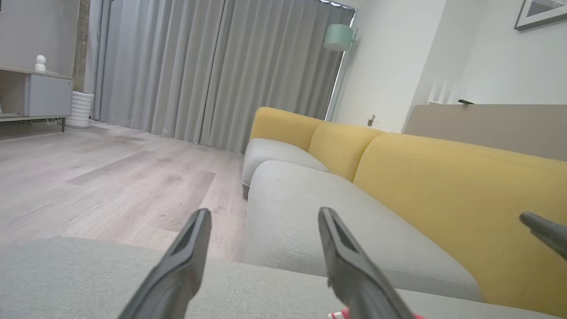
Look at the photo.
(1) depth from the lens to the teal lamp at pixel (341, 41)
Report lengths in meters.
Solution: The camera is separated from the teal lamp at pixel (341, 41) by 2.9 m.
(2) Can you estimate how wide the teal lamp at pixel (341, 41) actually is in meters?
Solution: The width across the teal lamp at pixel (341, 41) works out to 0.3 m.
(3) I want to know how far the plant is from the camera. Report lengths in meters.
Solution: The z-distance from the camera to the plant is 2.6 m.
